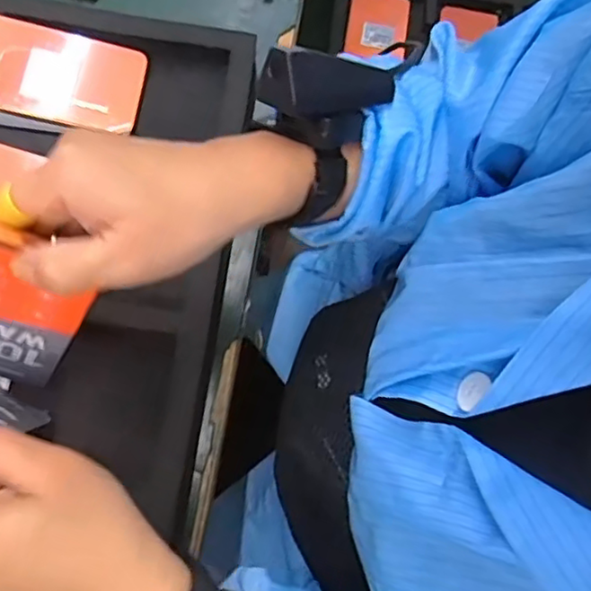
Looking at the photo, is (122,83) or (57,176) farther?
(122,83)

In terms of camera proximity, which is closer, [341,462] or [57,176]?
[57,176]

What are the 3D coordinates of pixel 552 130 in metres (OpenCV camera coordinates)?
(0.117, -0.075, 0.286)

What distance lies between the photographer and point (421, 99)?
1.139 feet

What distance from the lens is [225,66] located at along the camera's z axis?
0.50m

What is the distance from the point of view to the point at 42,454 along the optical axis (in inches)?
11.50

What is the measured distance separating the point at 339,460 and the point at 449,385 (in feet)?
0.44

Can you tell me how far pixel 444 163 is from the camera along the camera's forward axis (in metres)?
0.36

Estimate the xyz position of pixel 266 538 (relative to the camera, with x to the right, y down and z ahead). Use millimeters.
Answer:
(-25, 203, 545)

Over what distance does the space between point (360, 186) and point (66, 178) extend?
151 millimetres

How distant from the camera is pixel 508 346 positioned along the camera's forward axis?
271 mm

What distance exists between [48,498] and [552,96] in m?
0.29

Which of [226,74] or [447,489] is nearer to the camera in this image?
[447,489]

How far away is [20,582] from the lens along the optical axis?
0.27 m

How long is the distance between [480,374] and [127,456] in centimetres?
25.1

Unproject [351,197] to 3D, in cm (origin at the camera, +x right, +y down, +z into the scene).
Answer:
(3.1, -5.4, 34.5)

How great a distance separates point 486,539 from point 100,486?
17.0 cm

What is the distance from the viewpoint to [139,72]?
1.599ft

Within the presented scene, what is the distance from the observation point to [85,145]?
27.4 centimetres

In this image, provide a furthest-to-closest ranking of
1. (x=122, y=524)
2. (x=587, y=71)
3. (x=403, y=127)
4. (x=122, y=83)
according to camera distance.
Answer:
(x=122, y=83), (x=403, y=127), (x=122, y=524), (x=587, y=71)

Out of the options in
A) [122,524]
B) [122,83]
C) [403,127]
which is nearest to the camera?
[122,524]

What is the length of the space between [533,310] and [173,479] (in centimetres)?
26.4

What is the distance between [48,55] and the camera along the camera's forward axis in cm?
46.6
